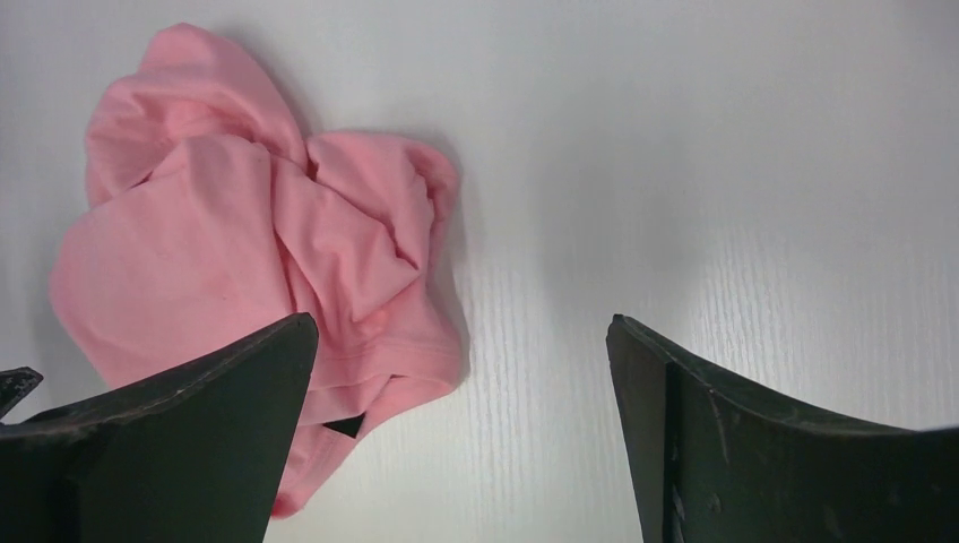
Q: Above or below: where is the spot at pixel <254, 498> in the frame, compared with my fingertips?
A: below
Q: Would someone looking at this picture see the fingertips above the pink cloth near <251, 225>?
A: no
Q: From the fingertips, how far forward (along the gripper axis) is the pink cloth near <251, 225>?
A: 10.2 cm
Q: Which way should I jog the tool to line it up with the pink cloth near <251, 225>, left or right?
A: left
